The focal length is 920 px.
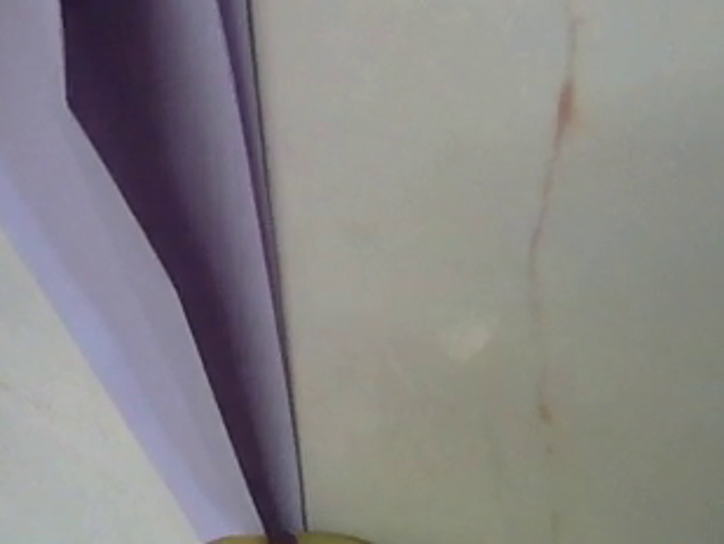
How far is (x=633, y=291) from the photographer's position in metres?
0.064

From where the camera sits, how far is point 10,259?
0.119m

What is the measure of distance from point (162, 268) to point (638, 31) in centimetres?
5.6

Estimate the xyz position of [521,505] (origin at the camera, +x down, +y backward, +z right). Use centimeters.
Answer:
(1.9, -7.5, 1.3)

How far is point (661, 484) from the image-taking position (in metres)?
0.067

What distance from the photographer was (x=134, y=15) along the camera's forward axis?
0.292ft

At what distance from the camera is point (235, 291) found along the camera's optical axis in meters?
0.090

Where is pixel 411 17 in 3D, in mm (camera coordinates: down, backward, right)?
(-19, -70, 4)

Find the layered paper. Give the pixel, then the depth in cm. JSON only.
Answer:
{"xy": [141, 139], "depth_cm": 9.3}

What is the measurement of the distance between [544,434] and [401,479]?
1.6 cm

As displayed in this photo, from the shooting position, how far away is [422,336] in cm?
7.7

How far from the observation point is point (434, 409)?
0.257ft

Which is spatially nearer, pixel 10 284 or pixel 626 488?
pixel 626 488

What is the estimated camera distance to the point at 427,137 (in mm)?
71

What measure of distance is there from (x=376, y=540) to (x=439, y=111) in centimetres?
4.1

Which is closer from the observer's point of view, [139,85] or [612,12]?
[612,12]
